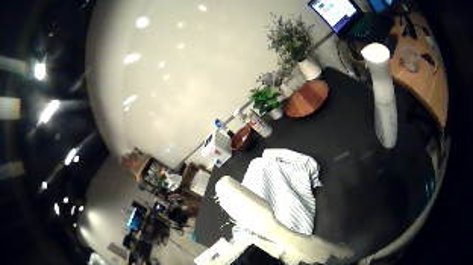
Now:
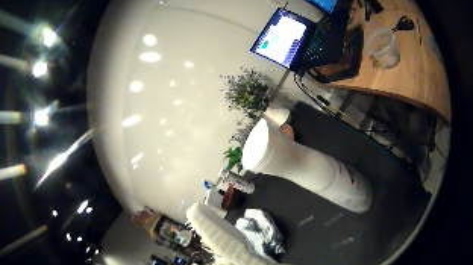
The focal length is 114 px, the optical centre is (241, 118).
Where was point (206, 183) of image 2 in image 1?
[217, 123]
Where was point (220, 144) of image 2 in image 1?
[240, 85]
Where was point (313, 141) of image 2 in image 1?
[344, 97]
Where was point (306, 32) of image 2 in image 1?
[356, 15]
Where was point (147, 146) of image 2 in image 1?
[153, 77]
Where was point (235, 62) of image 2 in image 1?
[283, 9]
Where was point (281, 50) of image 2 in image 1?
[333, 17]
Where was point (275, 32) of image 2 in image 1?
[331, 0]
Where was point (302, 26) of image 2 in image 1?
[353, 8]
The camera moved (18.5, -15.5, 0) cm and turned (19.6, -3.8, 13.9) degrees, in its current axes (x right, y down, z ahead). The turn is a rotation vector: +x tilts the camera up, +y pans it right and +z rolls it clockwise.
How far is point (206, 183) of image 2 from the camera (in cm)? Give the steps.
Match in image 1: (217, 123)
Lens distortion: too large to triangulate
Depth ≈ 75.7 cm
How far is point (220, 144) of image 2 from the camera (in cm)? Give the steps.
Match in image 1: (240, 85)
Lens distortion: small
With the camera's turn undone = (240, 85) rotated by (-19.6, 3.8, -13.9) degrees = (244, 125)
Shift in x = 244 - 220 = 24 px
Pixels from centre = 244 - 241 = 3 px
Depth = (focal length · move right - pixels from centre · move ahead) / shift = (114 · 18.5 - 3 · 0) / 24 = (2109 - 0) / 24 = 2109 / 24 = 87.9 cm
